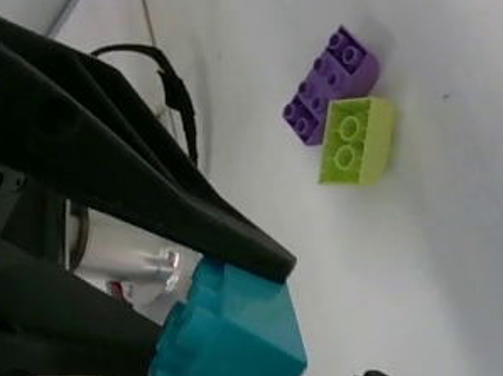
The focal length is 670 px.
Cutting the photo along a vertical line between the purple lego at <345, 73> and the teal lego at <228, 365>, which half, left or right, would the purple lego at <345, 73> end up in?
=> right
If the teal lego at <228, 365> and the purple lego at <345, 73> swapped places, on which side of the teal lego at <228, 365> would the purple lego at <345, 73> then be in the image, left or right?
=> left
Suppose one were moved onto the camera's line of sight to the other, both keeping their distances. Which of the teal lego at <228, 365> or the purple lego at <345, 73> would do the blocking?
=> the teal lego
